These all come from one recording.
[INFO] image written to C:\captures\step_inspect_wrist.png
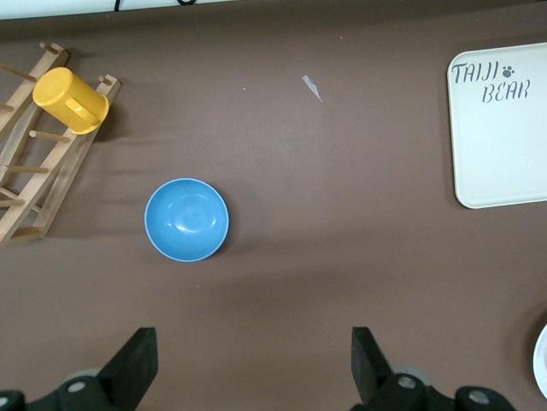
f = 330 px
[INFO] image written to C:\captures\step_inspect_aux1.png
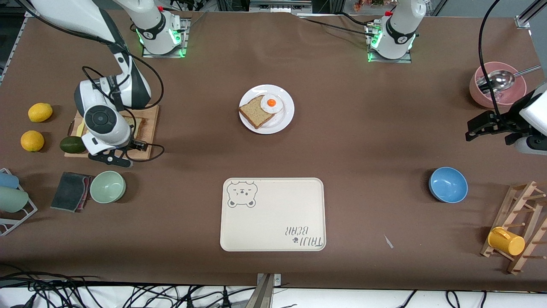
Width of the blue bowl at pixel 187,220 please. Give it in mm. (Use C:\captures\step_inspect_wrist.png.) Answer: I'd say 134 mm.
